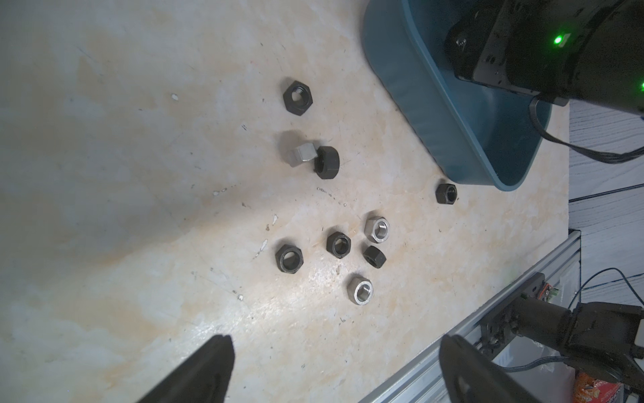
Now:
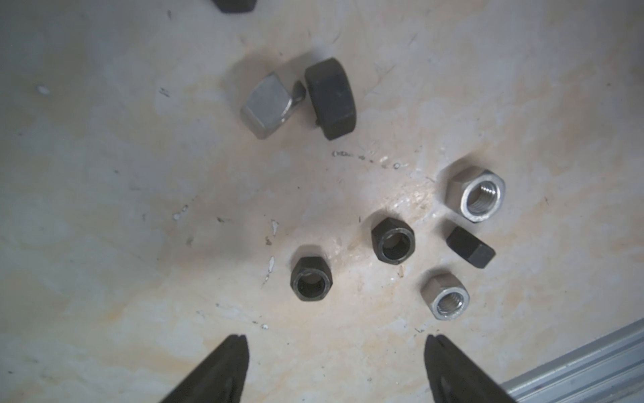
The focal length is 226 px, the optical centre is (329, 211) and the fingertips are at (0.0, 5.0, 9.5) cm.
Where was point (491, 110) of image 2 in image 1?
[384, 193]
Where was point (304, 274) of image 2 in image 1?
[288, 251]
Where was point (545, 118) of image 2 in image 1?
[403, 204]
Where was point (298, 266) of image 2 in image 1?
[283, 248]
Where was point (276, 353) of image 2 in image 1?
[240, 327]
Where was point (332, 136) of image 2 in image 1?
[324, 177]
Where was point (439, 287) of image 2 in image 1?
[359, 281]
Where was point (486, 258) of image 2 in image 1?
[382, 261]
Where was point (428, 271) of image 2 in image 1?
[352, 273]
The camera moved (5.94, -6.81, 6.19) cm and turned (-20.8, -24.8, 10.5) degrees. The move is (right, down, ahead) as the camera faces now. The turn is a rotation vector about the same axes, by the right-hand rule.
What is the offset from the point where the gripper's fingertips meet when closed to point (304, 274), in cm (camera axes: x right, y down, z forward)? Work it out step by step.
In image 1: (288, 251)
Lens distortion: small
Corrected for the turn = (288, 251) rotated by (20.8, 24.8, -10.5) degrees = (388, 165)
Shift in y = 165 − 274 = -109 px
Pixels from centre = 165 − 211 = -46 px
Depth = (focal length × move down − pixels from centre × move ahead) / shift = (226 × (-6.81) − (-46) × 6.19) / (-109) = (-1539.06 − (-284.74)) / (-109) = -1254.32 / (-109) = 11.5 cm
Right of the camera ≈ -1.3 cm
Down from the camera ≈ 3.0 cm
Offset = (right, down, depth) − fingertips = (-1.3, 3.0, 11.5) − (0.0, 5.0, 9.5) = (-1.3, -2.0, 2.0) cm
If I closed now, would that point be between the fingertips? no
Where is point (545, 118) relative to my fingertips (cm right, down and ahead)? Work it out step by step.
In image 1: (403, 204)
Lens distortion: small, but non-square pixels can throw off triangulation
Depth by eye ≈ 11.0 cm
Right of the camera ≈ 10.6 cm
Down from the camera ≈ -4.3 cm
Offset = (right, down, depth) − fingertips = (10.6, -4.3, 11.0) − (0.0, 5.0, 9.5) = (10.6, -9.3, 1.5) cm
If I closed now, would that point be between the fingertips? no
